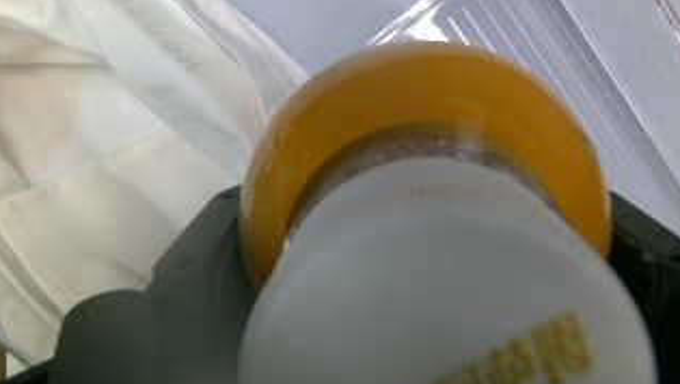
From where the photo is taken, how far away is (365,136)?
78 millimetres

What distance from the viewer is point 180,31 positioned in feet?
0.701

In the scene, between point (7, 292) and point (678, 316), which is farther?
point (7, 292)

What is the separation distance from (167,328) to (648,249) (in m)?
0.078

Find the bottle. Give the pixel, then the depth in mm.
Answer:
[428,249], 52 mm

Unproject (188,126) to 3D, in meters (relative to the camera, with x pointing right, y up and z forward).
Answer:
(-0.075, 0.033, 0.237)

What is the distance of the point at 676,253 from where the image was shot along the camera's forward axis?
73 mm

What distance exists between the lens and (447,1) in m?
0.266

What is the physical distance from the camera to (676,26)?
25.7cm

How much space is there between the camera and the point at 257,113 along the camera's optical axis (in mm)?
212

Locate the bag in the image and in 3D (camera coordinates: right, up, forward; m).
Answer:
(72, 87), at (-0.167, 0.066, 0.301)

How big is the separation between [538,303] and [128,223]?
1.011 feet

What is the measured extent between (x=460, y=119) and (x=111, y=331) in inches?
2.39

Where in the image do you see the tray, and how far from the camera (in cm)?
[601, 44], 26.3 cm

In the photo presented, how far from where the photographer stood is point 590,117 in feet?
0.899

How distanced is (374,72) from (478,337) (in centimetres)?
4.7

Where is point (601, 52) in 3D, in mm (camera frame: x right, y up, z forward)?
(153, 82, 264)

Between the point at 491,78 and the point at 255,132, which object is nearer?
the point at 491,78

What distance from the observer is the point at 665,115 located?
0.269 meters

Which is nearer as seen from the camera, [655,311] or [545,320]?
[545,320]
